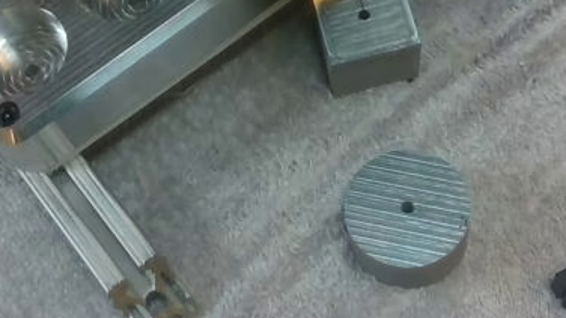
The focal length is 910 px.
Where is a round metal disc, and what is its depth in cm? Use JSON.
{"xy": [408, 201], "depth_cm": 35.7}
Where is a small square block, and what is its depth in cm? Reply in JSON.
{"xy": [368, 27], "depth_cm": 38.6}
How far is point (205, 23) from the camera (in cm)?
37.7
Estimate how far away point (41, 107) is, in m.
0.355
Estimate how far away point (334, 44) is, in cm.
38.5
